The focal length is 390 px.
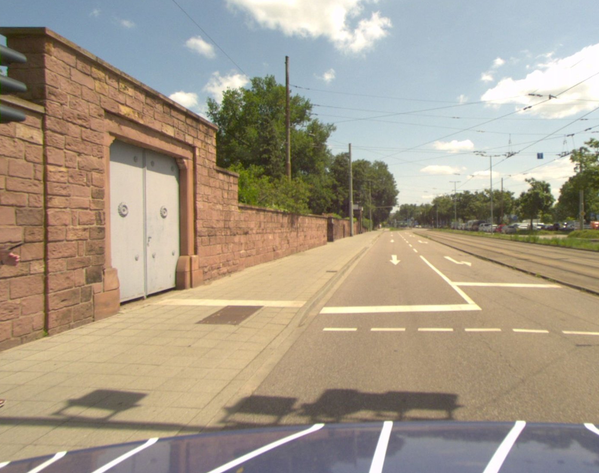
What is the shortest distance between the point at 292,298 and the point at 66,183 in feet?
14.6

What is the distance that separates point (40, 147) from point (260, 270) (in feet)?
26.4

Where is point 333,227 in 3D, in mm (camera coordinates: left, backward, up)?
(-3046, -32212, 762)

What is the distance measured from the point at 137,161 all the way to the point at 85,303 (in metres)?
2.85

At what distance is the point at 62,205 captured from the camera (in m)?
6.14

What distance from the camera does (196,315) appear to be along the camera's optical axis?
7.47 m

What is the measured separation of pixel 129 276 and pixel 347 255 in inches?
473

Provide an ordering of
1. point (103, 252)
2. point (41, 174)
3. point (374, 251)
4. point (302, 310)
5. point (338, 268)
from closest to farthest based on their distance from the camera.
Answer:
point (41, 174), point (103, 252), point (302, 310), point (338, 268), point (374, 251)

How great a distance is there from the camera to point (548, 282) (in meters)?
10.1

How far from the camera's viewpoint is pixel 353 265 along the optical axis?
15.3 metres

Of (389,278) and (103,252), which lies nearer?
(103,252)

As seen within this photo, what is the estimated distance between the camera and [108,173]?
7411 mm

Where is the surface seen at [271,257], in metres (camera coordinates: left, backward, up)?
(0.85, -15.19, -0.79)

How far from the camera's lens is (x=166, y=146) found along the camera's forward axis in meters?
8.61

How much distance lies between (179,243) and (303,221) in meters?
11.3

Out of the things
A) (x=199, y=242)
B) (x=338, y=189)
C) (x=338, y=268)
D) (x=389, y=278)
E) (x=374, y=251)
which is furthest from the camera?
(x=338, y=189)

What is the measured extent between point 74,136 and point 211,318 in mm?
3373

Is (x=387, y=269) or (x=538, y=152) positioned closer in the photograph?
(x=387, y=269)

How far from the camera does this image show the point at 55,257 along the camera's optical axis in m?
6.04

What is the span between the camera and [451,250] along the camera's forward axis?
24129 mm

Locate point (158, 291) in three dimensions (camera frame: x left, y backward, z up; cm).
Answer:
(268, -877, -108)

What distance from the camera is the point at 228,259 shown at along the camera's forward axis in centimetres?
1135

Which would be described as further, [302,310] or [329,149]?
[329,149]
